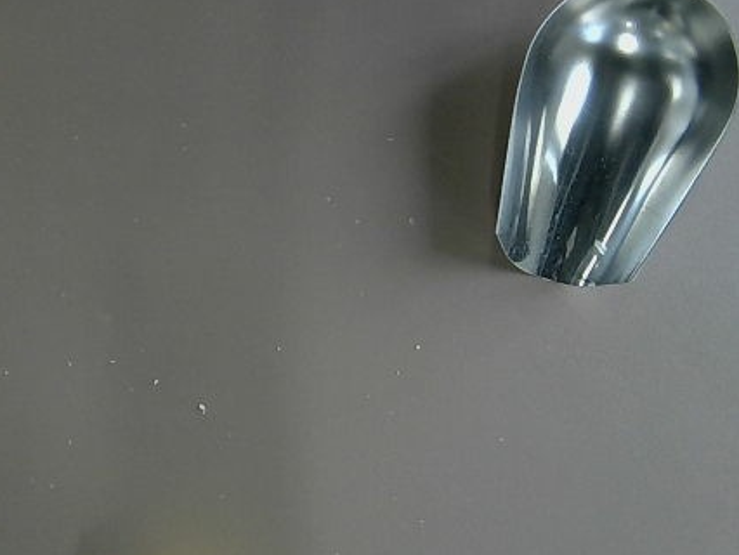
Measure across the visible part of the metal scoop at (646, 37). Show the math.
Real span ≈ 8.5 cm
Edges: (551, 12), (738, 62)
Span in the image = √((738 - 551)² + (62 - 12)²) = 194 px
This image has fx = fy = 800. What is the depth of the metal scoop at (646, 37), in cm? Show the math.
Depth = focal length · real span / span in the image = 800 · 8.5 / 194 = 35.1 cm
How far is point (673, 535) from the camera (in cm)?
39.4
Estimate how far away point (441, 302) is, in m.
0.401
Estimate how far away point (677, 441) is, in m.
0.395
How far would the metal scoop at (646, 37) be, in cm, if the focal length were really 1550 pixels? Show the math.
Depth = focal length · real span / span in the image = 1550 · 8.5 / 194 = 67.9 cm
